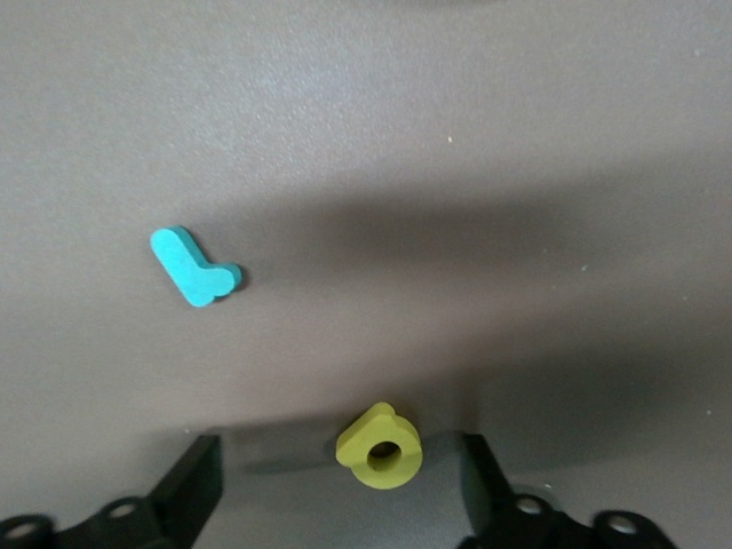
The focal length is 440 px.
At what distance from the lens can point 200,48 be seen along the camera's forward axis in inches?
4.84

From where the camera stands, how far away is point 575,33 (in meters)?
0.123

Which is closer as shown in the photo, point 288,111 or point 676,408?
point 288,111

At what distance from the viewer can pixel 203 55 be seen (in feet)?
0.405

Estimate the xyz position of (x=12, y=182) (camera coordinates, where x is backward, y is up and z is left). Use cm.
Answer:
(-13.1, 2.9, 10.7)

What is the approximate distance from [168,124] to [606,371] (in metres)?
0.158

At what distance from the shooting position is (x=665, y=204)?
0.440 feet

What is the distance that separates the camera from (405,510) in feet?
0.524

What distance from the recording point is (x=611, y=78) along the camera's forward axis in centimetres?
12.6

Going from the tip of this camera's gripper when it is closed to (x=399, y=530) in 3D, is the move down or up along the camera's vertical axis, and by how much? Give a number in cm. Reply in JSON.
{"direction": "down", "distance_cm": 3.0}

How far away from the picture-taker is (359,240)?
0.447 feet

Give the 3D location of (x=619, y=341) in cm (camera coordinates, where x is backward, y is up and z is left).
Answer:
(-14.5, -2.0, -8.2)

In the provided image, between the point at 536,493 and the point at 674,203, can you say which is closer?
the point at 674,203

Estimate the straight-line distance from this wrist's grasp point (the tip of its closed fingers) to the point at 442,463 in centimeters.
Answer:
3.7

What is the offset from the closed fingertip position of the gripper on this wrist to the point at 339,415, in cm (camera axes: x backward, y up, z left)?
(1.4, 1.6, 0.0)

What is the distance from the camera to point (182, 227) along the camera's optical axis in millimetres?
134

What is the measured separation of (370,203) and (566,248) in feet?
0.206

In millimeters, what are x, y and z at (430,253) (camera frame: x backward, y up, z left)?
(-137, 8, -19)

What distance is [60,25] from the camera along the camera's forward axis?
12.1 cm

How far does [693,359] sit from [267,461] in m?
0.149

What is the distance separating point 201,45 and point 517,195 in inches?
3.95

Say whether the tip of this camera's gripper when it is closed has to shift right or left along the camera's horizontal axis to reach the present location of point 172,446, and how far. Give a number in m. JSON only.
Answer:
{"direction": "left", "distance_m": 0.058}

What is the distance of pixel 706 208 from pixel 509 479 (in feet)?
0.360

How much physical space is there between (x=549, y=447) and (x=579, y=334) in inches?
1.67

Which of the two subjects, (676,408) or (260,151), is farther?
(676,408)
